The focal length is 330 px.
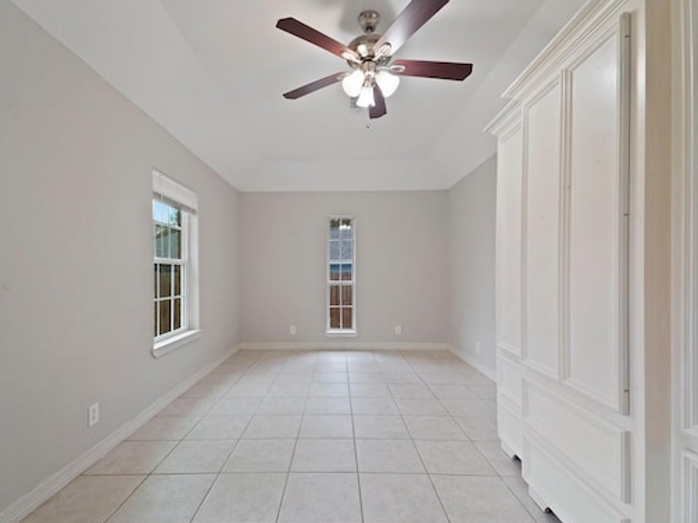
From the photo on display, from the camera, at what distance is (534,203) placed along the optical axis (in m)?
1.72

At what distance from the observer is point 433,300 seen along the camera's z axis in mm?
5021

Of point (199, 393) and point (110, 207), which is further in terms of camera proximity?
point (199, 393)

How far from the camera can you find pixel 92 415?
1881mm

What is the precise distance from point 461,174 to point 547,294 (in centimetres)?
318

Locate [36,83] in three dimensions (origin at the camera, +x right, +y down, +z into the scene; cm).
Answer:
(-154, -87, 158)

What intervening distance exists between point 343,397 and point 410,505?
147 cm

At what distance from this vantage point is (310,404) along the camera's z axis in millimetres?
2847

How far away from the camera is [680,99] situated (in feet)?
3.57

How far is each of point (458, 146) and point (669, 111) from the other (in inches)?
115

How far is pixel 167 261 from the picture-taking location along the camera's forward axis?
3040mm

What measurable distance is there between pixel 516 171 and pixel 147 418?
310 cm

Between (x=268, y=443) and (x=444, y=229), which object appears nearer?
(x=268, y=443)

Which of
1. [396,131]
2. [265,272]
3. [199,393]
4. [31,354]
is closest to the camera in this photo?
[31,354]

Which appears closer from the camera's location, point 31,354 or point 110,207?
point 31,354

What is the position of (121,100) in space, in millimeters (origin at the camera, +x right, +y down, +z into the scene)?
(-1557, -1091, 2216)

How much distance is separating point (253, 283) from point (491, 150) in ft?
11.8

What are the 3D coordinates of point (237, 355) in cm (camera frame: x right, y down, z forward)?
(-158, 134, 453)

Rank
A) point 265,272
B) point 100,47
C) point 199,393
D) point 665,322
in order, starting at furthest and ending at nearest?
point 265,272
point 199,393
point 100,47
point 665,322

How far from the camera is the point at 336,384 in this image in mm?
3374

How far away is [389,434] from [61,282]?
7.38 ft

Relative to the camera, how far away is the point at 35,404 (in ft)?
4.95

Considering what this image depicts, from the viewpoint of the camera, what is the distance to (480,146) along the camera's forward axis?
363cm
